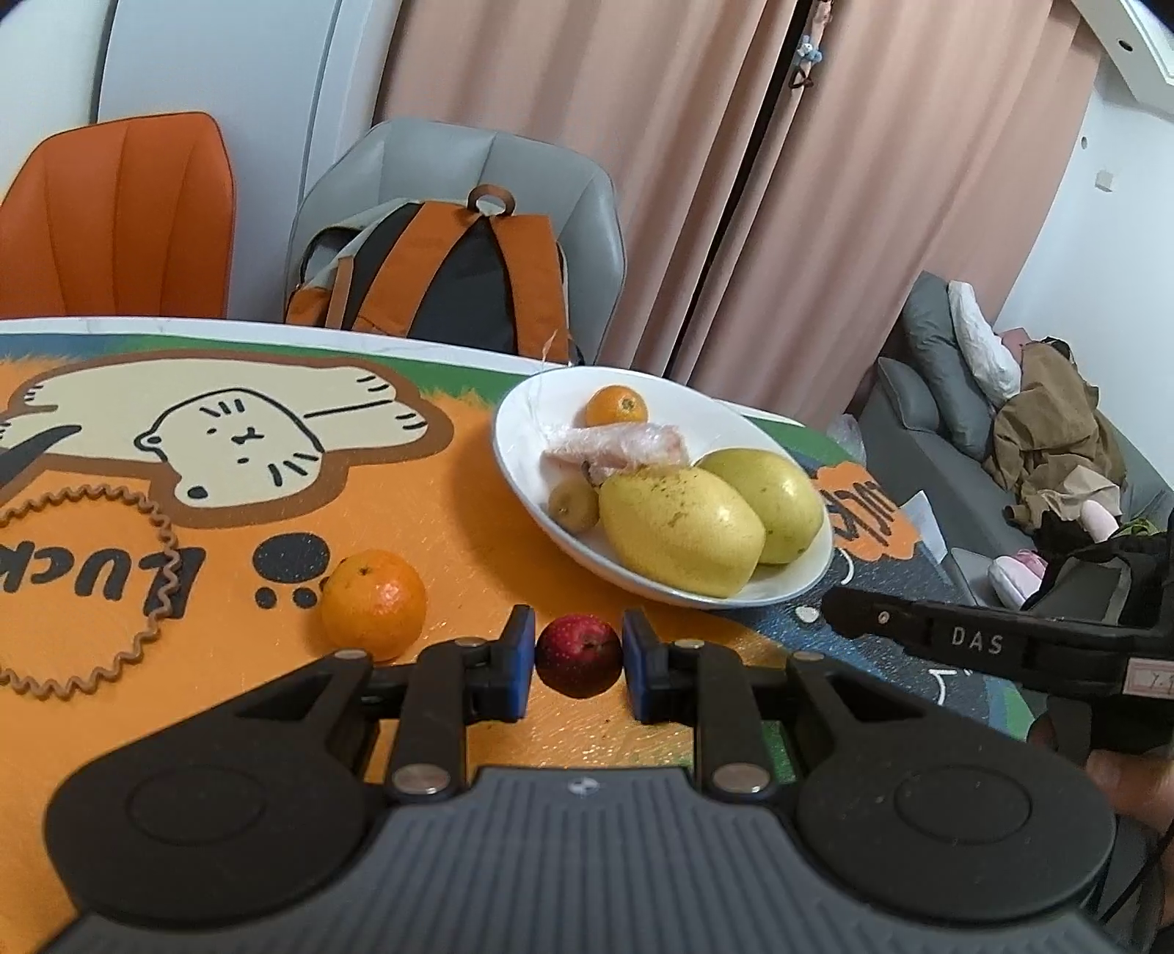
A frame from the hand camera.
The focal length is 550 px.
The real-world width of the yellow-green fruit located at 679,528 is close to 54 mm.
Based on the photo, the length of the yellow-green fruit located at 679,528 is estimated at 79 mm.
